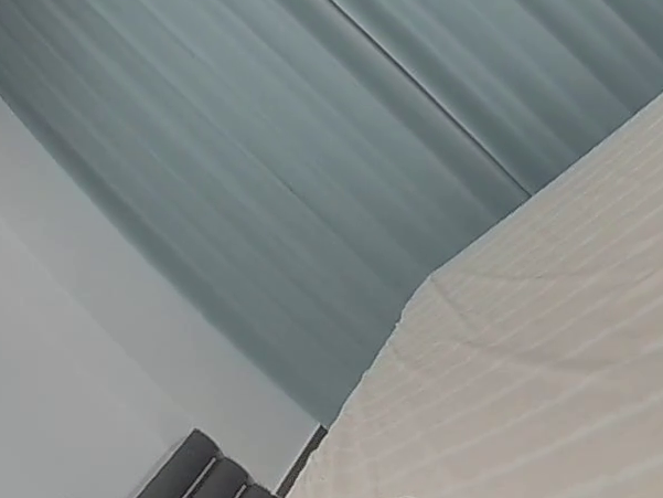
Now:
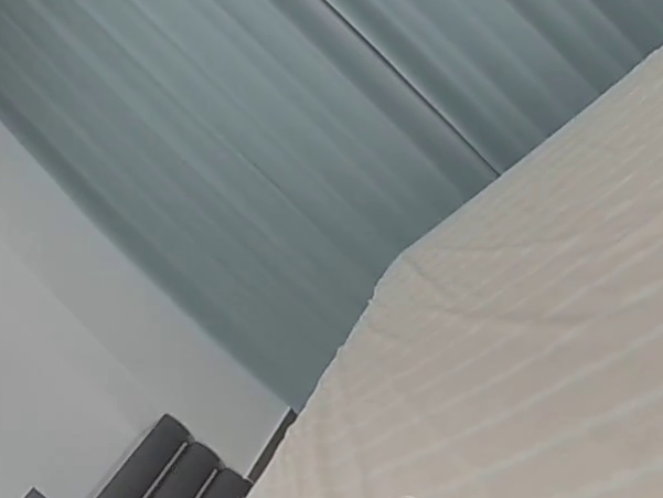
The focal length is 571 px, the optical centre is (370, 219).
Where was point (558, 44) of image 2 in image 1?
[590, 64]
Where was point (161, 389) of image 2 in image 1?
[192, 405]
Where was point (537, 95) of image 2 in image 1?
[570, 116]
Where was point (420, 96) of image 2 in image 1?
[450, 116]
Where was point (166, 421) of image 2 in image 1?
[195, 436]
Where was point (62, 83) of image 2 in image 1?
[95, 102]
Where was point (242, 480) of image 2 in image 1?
[270, 497]
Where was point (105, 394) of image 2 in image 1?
[136, 409]
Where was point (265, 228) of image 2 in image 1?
[295, 246]
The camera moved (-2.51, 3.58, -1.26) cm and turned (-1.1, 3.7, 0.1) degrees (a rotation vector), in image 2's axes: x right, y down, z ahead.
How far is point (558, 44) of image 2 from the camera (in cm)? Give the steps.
Match in image 1: (590, 64)
Lens distortion: too large to triangulate
Depth ≈ 162.6 cm
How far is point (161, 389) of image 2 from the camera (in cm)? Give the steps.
Match in image 1: (192, 405)
Lens distortion: too large to triangulate
Depth ≈ 248.7 cm
